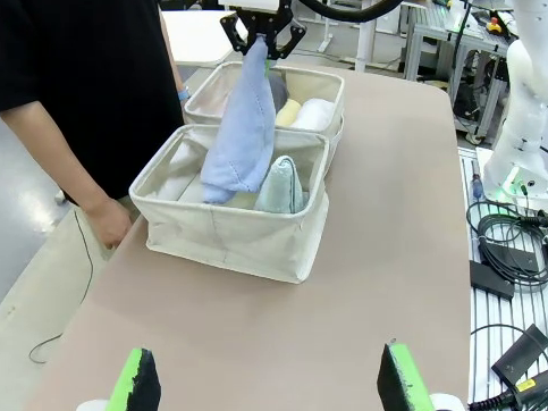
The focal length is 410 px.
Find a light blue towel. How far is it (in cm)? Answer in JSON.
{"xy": [235, 166], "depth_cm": 57.2}
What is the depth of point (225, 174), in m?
0.57
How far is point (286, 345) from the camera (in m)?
0.56
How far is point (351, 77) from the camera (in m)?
1.09
